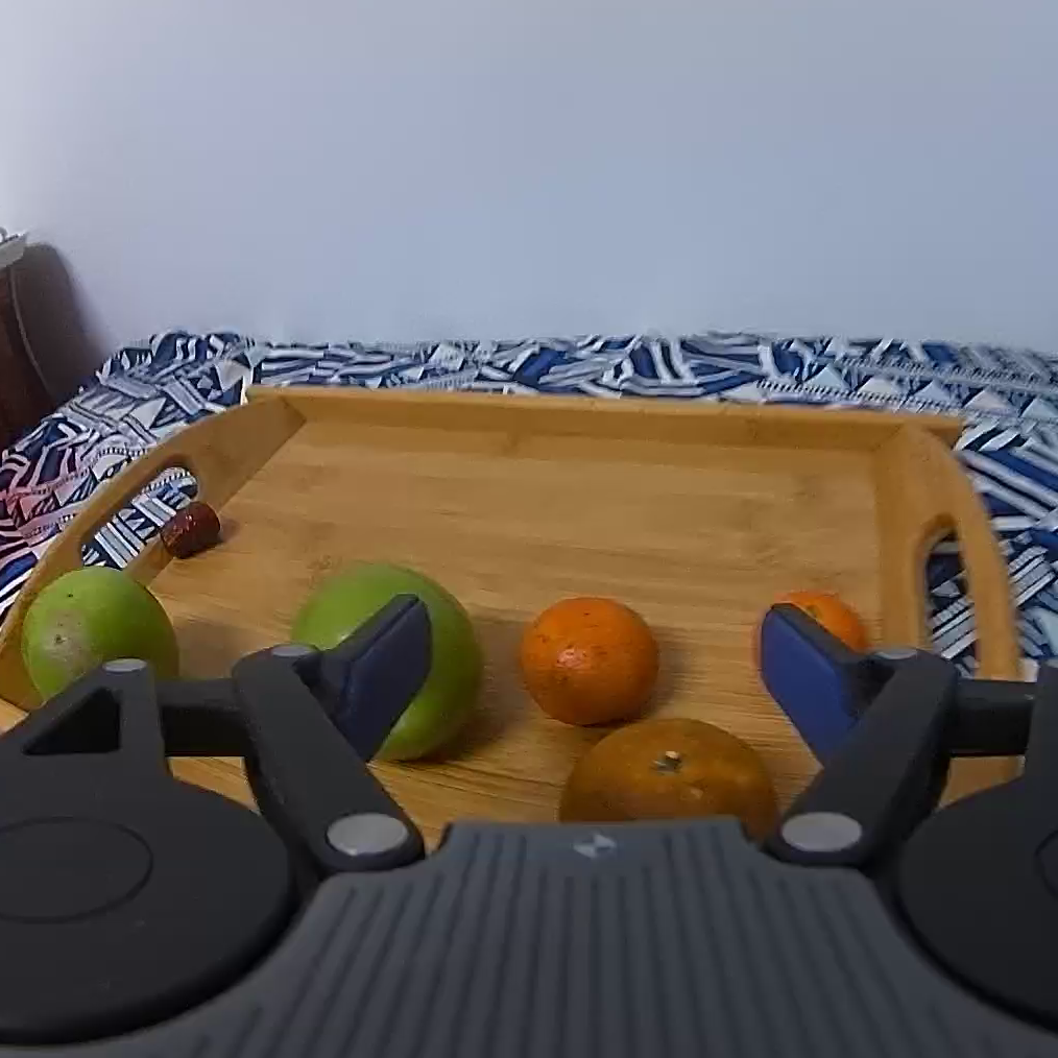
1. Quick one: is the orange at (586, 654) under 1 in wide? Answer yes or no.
No
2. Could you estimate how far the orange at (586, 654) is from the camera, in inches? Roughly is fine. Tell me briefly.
It's 8 in away.
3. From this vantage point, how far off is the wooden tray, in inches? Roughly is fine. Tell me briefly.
12 in, roughly.
